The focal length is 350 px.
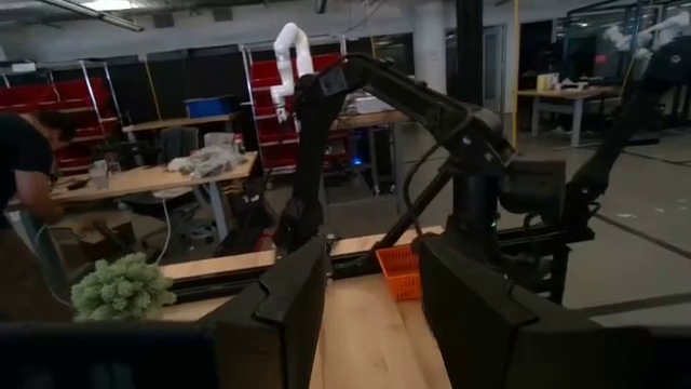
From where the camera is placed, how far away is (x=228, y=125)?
3.57 metres

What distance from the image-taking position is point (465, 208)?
466 millimetres

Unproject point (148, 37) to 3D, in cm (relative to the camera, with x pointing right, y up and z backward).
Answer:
(-245.2, 197.2, -425.9)

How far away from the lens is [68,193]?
79.61 inches

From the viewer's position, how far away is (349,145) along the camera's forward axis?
3609 millimetres

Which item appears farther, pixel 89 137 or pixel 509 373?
pixel 89 137

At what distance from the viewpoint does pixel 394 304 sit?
63.4 centimetres

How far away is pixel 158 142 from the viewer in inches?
118.98

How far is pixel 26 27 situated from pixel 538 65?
6.41 m

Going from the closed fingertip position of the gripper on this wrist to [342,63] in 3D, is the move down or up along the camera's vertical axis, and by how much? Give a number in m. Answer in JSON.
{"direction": "up", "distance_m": 0.217}

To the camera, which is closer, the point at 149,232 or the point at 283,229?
the point at 283,229

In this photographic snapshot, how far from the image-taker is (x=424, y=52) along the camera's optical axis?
472.3 centimetres

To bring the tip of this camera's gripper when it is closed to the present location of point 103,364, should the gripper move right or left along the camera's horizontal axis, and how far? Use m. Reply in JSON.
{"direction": "left", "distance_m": 0.035}

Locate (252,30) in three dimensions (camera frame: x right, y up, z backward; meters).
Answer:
(-1.216, 2.122, -4.422)

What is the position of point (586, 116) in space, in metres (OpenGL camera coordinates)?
(3.071, 1.045, -4.441)

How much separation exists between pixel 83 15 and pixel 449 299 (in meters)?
5.51

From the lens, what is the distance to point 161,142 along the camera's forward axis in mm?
2965

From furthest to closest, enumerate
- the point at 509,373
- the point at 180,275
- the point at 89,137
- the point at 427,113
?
the point at 89,137 > the point at 180,275 > the point at 427,113 > the point at 509,373

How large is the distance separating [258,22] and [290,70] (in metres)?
2.73

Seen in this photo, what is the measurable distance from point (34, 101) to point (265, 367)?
5.20 meters

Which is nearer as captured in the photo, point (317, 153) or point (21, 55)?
point (317, 153)

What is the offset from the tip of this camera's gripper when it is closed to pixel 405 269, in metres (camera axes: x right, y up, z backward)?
(0.109, -0.129, -0.610)

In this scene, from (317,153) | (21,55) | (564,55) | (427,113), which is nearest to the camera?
(427,113)

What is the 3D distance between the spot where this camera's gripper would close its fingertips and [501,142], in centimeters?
39.9

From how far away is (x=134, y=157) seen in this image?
9.312 feet

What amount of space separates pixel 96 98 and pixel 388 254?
4.45m

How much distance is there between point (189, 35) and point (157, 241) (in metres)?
2.76
